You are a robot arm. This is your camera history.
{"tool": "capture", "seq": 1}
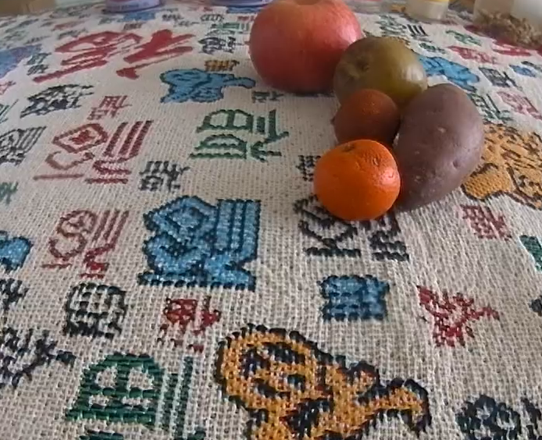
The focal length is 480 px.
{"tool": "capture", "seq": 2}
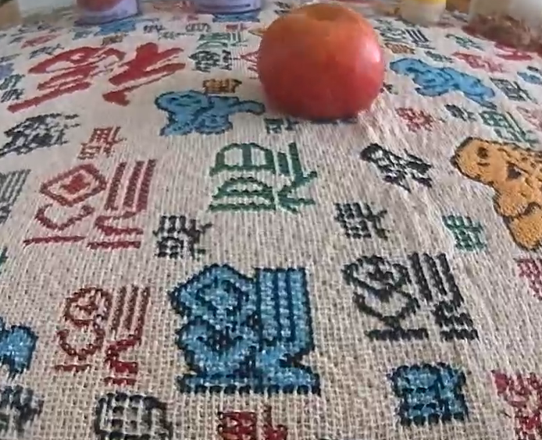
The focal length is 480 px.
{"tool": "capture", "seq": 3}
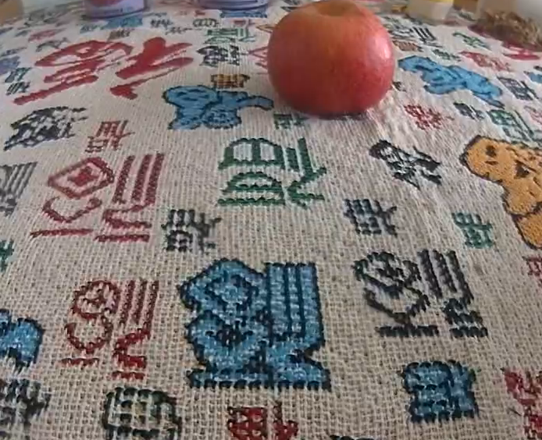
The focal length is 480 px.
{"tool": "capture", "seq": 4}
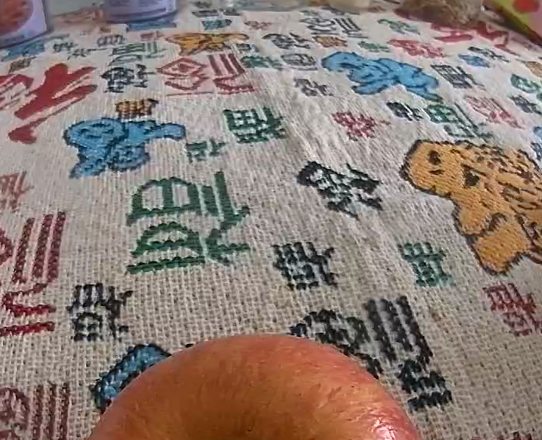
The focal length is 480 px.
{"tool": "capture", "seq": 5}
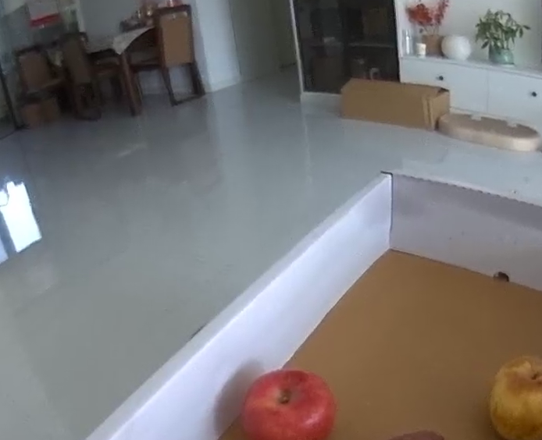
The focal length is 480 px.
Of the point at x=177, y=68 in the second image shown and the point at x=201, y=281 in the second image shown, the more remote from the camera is the point at x=177, y=68 in the second image shown.
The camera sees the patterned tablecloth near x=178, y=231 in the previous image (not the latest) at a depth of 6.7 in.
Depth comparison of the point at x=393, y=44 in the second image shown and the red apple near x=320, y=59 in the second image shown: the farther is the point at x=393, y=44 in the second image shown.
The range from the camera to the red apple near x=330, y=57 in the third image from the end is 8.6 in.
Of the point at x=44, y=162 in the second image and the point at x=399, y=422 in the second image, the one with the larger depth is the point at x=44, y=162 in the second image.
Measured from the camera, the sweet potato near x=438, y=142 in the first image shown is 7.3 in away.
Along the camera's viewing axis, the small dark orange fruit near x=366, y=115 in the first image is 8.1 in out.
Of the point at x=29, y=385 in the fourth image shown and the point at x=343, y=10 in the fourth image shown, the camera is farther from the point at x=343, y=10 in the fourth image shown.
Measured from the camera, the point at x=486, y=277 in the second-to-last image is 6.3 in away.
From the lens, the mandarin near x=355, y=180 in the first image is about 6.7 in away.
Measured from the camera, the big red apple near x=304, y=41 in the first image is 9.8 in away.
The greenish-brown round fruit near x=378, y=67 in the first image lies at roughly 8.9 in from the camera.
